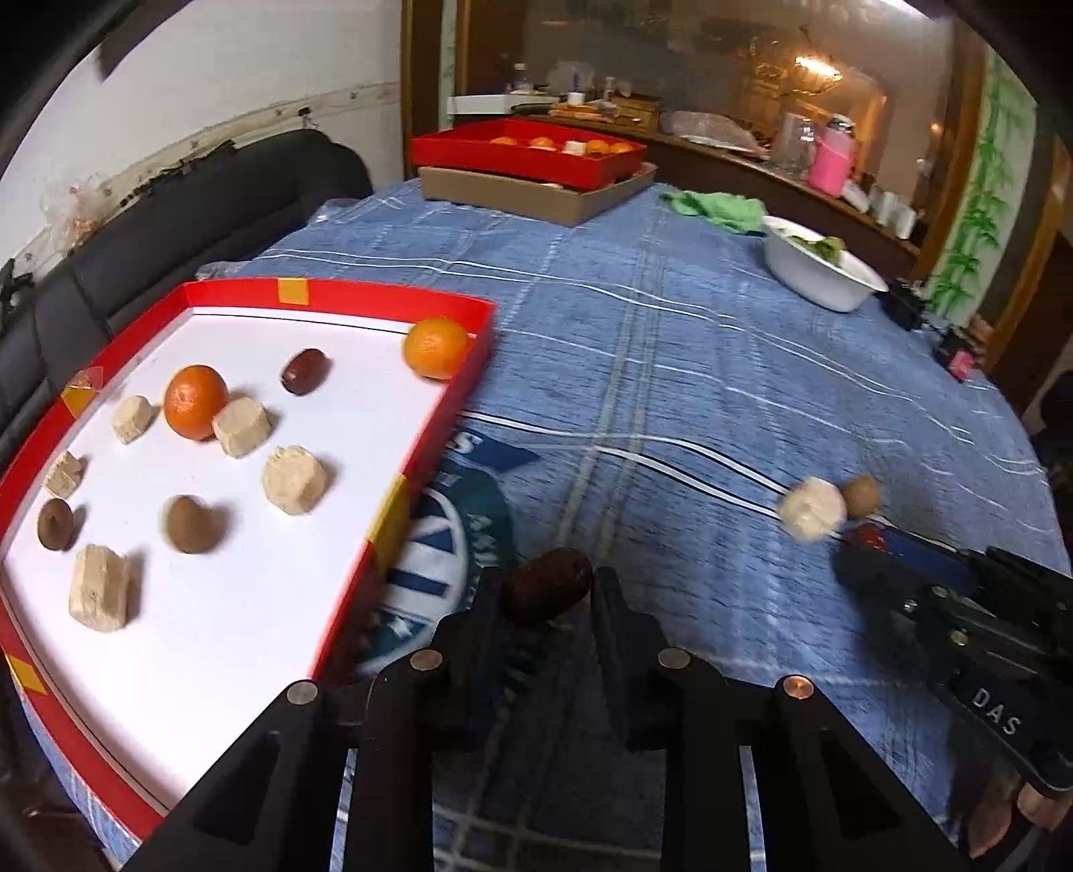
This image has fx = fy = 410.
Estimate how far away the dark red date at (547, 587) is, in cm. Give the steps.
Physical size ≈ 1.9 cm
Edge pixels: (534, 557), (560, 615)
Apparent size = √((560 - 534)² + (615 - 557)²) = 64 px
Distance = focal length · physical size / apparent size = 410 · 1.9 / 64 = 12.2 cm
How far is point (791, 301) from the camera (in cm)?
30.8
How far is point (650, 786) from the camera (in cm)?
9.6
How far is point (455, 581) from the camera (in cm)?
13.6
